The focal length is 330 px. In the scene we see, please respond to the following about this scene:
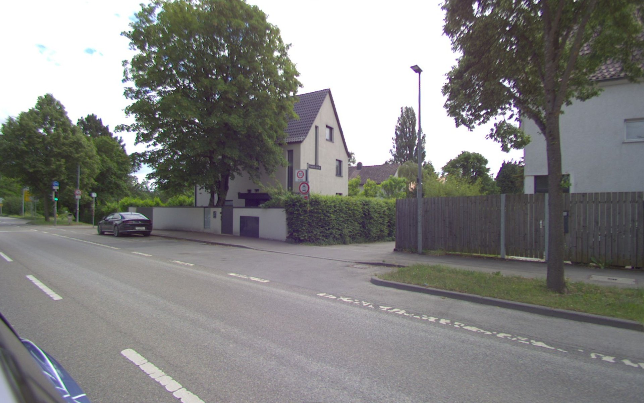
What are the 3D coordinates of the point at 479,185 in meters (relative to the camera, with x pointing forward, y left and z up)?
(16.04, -7.77, 0.67)

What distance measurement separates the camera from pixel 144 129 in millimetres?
18294

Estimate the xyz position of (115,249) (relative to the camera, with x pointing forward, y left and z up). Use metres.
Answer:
(13.36, 8.04, -1.89)

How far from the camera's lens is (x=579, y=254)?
8.83 metres

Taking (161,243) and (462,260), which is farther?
(161,243)

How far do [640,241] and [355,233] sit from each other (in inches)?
510

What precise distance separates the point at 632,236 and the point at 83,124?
62.4 metres

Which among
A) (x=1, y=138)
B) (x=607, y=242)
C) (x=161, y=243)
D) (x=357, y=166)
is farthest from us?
(x=357, y=166)

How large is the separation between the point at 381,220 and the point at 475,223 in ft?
39.8

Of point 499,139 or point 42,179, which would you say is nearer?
point 499,139

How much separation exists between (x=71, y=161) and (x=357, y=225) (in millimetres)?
31364

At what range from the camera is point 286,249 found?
14.3 m

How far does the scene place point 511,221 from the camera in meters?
9.89

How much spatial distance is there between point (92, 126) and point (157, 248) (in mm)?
47377

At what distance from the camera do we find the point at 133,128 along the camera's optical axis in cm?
1953

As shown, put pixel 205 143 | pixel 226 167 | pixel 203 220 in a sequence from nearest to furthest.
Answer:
pixel 205 143 → pixel 226 167 → pixel 203 220

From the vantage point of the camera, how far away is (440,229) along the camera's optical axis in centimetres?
1128

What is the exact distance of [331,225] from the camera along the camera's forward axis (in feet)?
57.5

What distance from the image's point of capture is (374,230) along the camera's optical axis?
72.6ft

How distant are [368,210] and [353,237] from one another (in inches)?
95.5

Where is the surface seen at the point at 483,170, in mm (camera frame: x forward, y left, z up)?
(71994, -35781, 6295)

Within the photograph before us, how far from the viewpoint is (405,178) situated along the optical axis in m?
39.1

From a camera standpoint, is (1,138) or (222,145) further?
(1,138)
